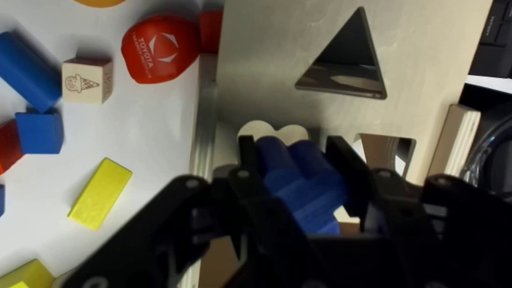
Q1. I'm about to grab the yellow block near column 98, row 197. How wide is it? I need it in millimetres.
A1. That'd be about 29 millimetres.

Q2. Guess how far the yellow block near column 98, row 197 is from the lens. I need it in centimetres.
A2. Roughly 30 centimetres.

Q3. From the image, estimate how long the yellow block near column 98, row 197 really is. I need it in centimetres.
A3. It comes to about 6 centimetres.

